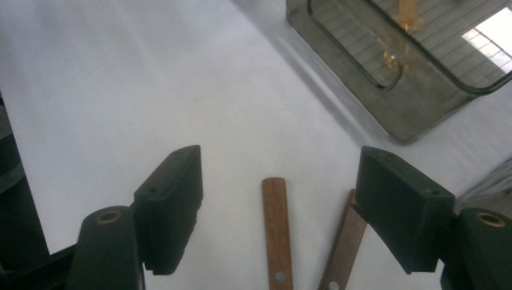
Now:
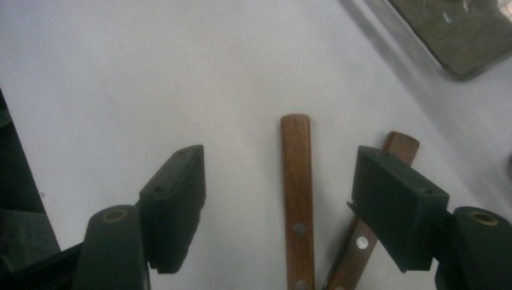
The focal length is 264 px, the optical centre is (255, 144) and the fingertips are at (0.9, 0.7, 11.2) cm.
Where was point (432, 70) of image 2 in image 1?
[382, 137]
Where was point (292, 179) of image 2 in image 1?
[273, 234]
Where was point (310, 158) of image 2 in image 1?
[287, 214]
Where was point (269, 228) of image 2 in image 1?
[255, 278]
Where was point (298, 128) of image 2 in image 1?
[276, 189]
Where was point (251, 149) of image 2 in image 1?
[238, 207]
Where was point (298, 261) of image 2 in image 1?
out of view
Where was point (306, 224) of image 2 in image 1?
[285, 272]
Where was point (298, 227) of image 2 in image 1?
[279, 275]
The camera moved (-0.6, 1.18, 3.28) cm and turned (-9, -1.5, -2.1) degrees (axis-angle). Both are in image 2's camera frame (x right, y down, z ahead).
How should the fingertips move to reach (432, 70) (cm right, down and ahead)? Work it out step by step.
Match in image 1: (382, 137)
Lens distortion: small
Without the rotation = (382, 137) rotated by (9, 1.5, 2.1) degrees = (394, 100)
Shift in x = 394 − 432 = -38 px
Pixels from centre = 394 − 255 = 139 px
Depth = (focal length × move right − pixels from centre × move ahead) / shift = (264 × (-0.6) − 139 × 3.28) / (-38) = (-158.4 − 455.92) / (-38) = -614.32 / (-38) = 16.2 cm
Right of the camera ≈ 11.0 cm
Down from the camera ≈ -4.6 cm
Offset = (right, down, depth) − fingertips = (11.0, -4.6, 16.2) − (0.9, 0.7, 11.2) = (10.1, -5.3, 5.0) cm
Would closing now pinch that exact spot? no
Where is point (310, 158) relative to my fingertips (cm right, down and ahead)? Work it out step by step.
Match in image 1: (287, 214)
Lens distortion: small
Without the rotation = (287, 214) rotated by (9, 1.5, 2.1) degrees = (291, 172)
Shift in x = 291 − 310 = -19 px
Pixels from centre = 291 − 255 = 36 px
Depth = (focal length × move right − pixels from centre × move ahead) / shift = (264 × (-0.6) − 36 × 3.28) / (-19) = (-158.4 − 118.08) / (-19) = -276.48 / (-19) = 14.6 cm
Right of the camera = (x − centre x) × depth / focal length = (310 − 255) × 14.6 / 264 = 3.0 cm
Down from the camera = (y − centre y) × depth / focal length = (158 − 144) × 14.6 / 264 = 0.8 cm
Offset = (right, down, depth) − fingertips = (3.0, 0.8, 14.6) − (0.9, 0.7, 11.2) = (2.1, 0.1, 3.4) cm
Would closing now pinch that exact spot? no
